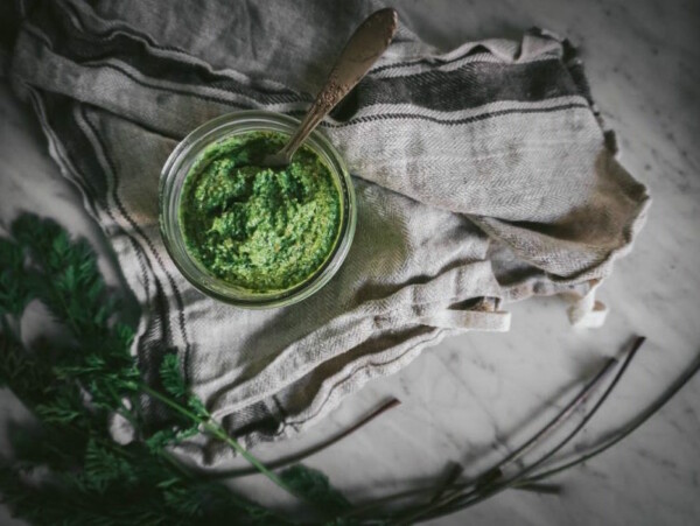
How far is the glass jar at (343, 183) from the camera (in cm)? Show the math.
Opposite edges: (159, 208), (357, 208)
Physical span across the line of sight ≈ 9.4 cm
Apparent span = 357 - 159 = 198 px
Focal length ≈ 640 px
Distance from the camera = focal length × physical span / apparent span = 640 × 9.4 / 198 = 30.4 cm
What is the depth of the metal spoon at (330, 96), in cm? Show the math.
Opposite edges: (394, 10), (266, 165)
Physical span across the line of sight ≈ 8.7 cm
Apparent span = √((394 - 266)² + (165 - 10)²) = 201 px
Distance from the camera = focal length × physical span / apparent span = 640 × 8.7 / 201 = 27.7 cm
